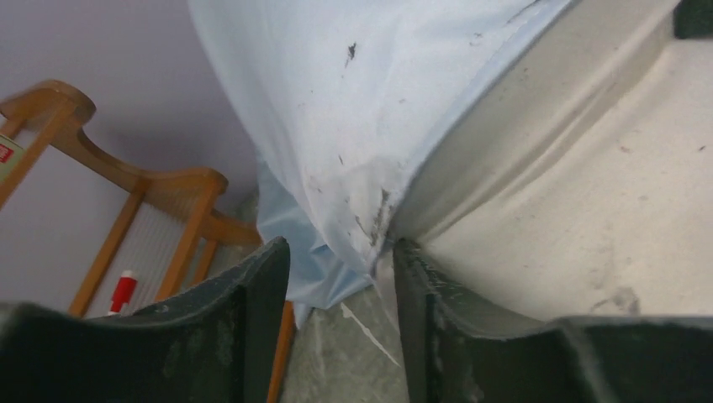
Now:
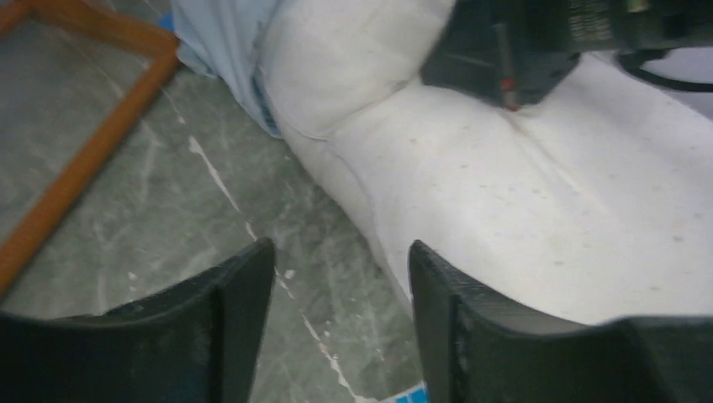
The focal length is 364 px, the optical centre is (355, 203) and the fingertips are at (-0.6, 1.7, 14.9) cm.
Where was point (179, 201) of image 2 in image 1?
[349, 367]
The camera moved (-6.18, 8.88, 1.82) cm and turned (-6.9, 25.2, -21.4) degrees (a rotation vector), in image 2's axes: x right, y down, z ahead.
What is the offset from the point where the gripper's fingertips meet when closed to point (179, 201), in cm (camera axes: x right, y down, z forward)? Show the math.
Same point in image 1: (349, 367)
Lens distortion: small
Without the rotation = (349, 367) rotated by (6.9, -25.2, 21.4) degrees = (123, 291)
Shift in y = 291 - 201 = 90 px
Pixels from centre = 291 - 203 = 88 px
Depth = (focal length · move down - pixels from centre · move ahead) / shift = (364 · 8.88 - 88 · 1.82) / 90 = (3232.32 - 160.16) / 90 = 3072.16 / 90 = 34.1 cm
Right of the camera = (x - centre x) · depth / focal length = (179 - 355) · 34.1 / 364 = -16.5 cm
Down from the camera = (y - centre y) · depth / focal length = (201 - 203) · 34.1 / 364 = -0.2 cm
Offset = (right, down, depth) - fingertips = (-16.5, -0.2, 34.1) - (-0.6, 1.7, 14.9) = (-15.9, -1.9, 19.2) cm
Between the fingers? no
